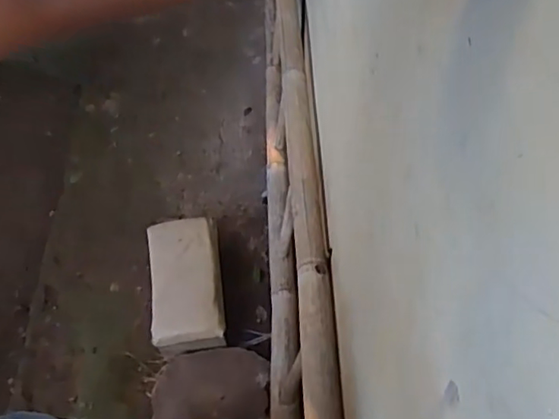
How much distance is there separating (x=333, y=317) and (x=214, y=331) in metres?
0.425

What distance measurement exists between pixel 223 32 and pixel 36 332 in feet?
4.133

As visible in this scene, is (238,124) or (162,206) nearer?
(162,206)

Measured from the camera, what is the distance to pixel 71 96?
2.098 metres

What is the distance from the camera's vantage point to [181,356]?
4.937ft

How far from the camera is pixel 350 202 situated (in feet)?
3.504

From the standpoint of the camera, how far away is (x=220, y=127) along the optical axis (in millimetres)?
2012

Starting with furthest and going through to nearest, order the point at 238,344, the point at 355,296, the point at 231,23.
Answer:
the point at 231,23, the point at 238,344, the point at 355,296

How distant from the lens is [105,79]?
6.830 feet

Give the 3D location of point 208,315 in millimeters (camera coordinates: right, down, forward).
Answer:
(-181, 271, 1467)

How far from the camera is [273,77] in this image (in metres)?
1.997

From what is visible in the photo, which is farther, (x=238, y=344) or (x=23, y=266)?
(x=23, y=266)

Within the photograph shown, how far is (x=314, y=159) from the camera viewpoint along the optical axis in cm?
130.6

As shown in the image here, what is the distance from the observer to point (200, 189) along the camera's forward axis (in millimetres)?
1873

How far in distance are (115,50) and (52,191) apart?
2.021ft

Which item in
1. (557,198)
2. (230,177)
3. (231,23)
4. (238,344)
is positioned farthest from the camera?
(231,23)

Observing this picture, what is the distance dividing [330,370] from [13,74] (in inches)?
68.20

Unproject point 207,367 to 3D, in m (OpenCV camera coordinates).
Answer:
(-0.185, 0.410, 1.484)

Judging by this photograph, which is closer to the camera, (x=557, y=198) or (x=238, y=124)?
(x=557, y=198)

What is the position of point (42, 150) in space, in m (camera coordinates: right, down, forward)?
(-0.794, -0.198, 1.953)

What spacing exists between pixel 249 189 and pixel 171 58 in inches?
27.22

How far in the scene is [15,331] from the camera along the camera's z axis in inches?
63.90

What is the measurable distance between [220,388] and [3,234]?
873 mm
